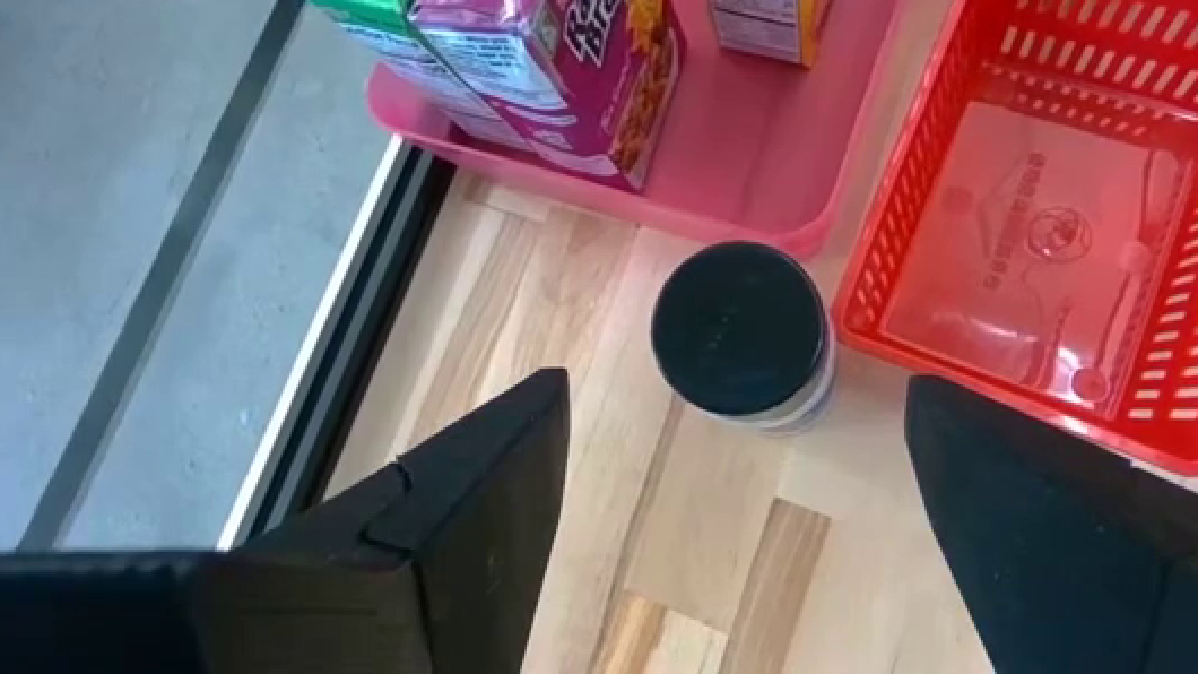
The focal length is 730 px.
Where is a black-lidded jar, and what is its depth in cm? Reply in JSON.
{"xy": [744, 349], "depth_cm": 18.2}
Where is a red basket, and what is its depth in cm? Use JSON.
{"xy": [1065, 270], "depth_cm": 27.2}
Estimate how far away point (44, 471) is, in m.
1.363
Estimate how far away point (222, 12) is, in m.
1.535
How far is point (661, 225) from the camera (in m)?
0.305
